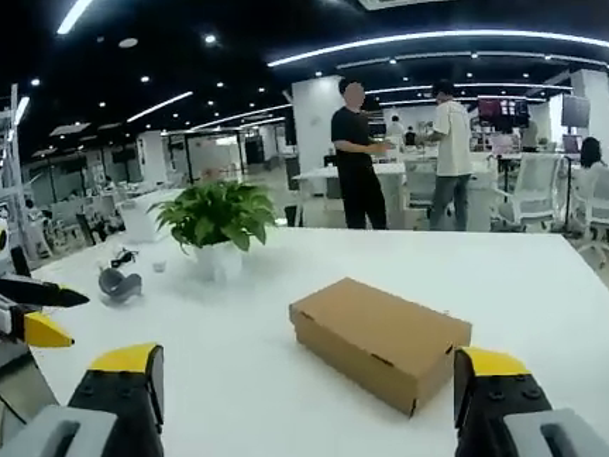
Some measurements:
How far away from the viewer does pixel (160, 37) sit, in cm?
255.7 centimetres.
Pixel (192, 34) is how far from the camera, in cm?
272.8 centimetres.
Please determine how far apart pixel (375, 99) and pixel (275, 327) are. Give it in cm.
648.2 centimetres.
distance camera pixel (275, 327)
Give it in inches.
24.9 inches.
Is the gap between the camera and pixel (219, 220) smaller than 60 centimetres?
No.
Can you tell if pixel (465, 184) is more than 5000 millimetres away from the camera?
No.
